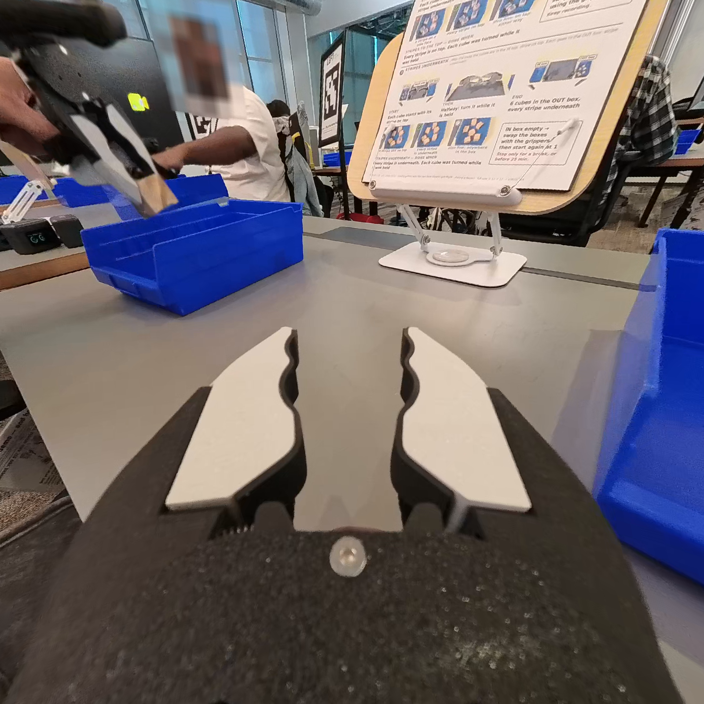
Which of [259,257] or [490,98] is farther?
[259,257]

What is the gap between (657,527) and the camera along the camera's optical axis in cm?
12.8

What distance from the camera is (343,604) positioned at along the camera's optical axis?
44 millimetres

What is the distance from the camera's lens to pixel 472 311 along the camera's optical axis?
15.18 inches

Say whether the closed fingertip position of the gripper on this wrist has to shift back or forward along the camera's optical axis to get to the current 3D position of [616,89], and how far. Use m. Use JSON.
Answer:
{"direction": "forward", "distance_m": 0.158}

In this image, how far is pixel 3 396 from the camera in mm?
319

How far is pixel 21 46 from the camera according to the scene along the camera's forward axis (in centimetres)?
27.6

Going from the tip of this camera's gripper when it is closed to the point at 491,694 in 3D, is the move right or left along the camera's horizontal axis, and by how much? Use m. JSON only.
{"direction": "right", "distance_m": 0.018}

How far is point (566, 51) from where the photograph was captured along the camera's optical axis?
0.324 metres

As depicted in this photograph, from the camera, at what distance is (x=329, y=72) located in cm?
114.5

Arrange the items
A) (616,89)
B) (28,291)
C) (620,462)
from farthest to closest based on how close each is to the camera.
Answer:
(28,291)
(616,89)
(620,462)

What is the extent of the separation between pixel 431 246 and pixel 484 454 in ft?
1.941

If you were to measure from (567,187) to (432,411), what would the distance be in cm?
37.3

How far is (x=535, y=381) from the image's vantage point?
27.1cm

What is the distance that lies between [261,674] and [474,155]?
477 millimetres

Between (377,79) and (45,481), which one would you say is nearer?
(377,79)

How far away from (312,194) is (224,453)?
1.549 m

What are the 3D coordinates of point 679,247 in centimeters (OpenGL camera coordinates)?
(30.9, 9.8, -27.9)

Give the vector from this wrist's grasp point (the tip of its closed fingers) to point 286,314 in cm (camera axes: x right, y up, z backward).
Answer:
(-9.0, 4.3, -26.6)

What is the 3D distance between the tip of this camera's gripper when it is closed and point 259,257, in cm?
41.0

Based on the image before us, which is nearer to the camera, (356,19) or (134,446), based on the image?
(134,446)

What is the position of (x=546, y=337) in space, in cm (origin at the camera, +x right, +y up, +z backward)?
(21.5, 1.6, -32.7)

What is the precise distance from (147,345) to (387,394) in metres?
0.301

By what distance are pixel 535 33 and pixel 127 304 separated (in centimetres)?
64.9

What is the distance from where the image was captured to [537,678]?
3.8 centimetres

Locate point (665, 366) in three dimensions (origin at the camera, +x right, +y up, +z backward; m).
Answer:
(0.290, -0.013, -0.274)

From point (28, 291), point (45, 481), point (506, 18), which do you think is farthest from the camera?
point (45, 481)
